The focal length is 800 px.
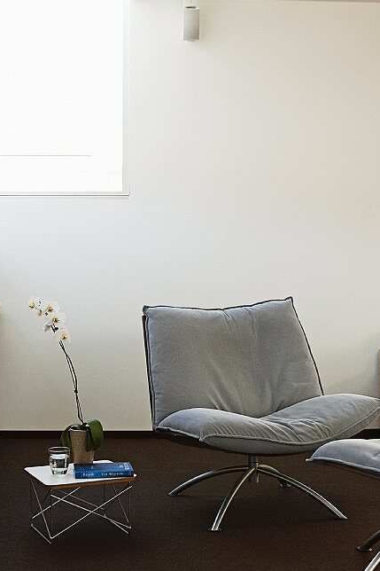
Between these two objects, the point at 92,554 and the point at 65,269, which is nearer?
the point at 92,554

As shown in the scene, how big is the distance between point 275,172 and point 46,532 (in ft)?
9.54

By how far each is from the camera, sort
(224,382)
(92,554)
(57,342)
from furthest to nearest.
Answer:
(57,342), (224,382), (92,554)

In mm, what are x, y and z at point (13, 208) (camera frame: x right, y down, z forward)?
(-1119, -486, 5055)

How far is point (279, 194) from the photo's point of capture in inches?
206

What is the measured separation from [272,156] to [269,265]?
71 centimetres

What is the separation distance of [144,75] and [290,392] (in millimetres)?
2441

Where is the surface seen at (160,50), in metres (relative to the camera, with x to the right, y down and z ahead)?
(-0.19, -1.51, 5.16)

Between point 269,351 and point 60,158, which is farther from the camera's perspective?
point 60,158

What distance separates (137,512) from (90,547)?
475 millimetres

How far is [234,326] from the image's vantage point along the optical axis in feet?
12.8

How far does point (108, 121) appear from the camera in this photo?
5209 millimetres

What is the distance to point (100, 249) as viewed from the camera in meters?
5.11

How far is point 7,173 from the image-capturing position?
5143 millimetres

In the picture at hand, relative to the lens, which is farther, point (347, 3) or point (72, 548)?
point (347, 3)

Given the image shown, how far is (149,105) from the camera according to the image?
516 cm

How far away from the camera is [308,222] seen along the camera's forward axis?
17.3 feet

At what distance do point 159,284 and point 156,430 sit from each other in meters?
1.90

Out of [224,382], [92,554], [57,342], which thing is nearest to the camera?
[92,554]

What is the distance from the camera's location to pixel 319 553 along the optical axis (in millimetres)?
2973

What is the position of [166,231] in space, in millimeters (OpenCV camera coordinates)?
(-149, -345, 5166)

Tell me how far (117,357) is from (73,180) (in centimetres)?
118

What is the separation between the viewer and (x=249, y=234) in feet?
17.1
